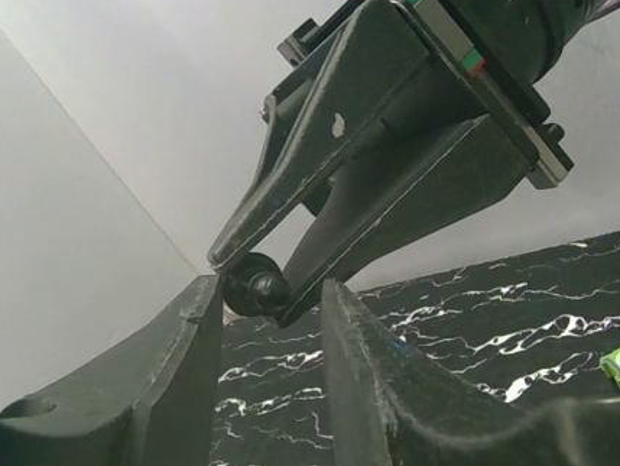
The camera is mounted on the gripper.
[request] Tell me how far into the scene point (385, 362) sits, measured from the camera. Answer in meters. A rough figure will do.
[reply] about 0.09 meters
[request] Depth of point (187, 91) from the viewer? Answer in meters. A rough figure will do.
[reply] about 0.71 meters
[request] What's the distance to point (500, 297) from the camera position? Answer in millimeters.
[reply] about 640 millimeters
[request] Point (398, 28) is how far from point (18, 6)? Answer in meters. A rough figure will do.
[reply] about 0.68 meters
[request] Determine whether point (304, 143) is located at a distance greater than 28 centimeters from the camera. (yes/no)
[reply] no
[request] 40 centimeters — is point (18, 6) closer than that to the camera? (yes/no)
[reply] no
